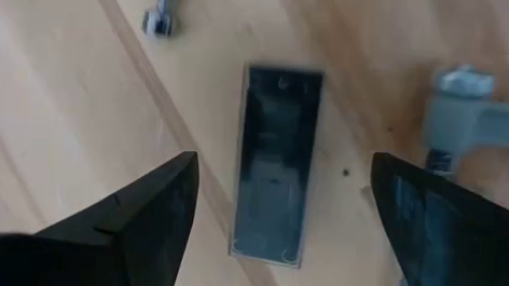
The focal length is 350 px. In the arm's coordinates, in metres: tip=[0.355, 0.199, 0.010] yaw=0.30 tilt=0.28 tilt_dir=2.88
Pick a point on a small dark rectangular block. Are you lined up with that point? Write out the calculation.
Small dark rectangular block: pixel (275, 164)
Spot straight below the gripper: (288, 162)
Offset right in the picture ≈ -0.004 m
Offset up in the picture ≈ -0.001 m
Picture right, in the arm's axes = (cos(yaw), sin(yaw)) = (cos(0.30), sin(0.30)) = (0.955, 0.296)
Picture up, in the arm's axes = (-sin(yaw), cos(yaw)) = (-0.296, 0.955)
Move = offset right * picture right + offset up * picture up = -0.004 * (0.955, 0.296) + (-0.001) * (-0.296, 0.955) = (-0.004, -0.002) m
Target = tip + move = (0.355, 0.199) + (-0.004, -0.002) = (0.351, 0.197) m
Distance to move = sqrt((-0.004)^2 + (-0.002)^2) = 0.004 m
Lined up (within 0.02 m)? 0.004 < 0.02, so yes
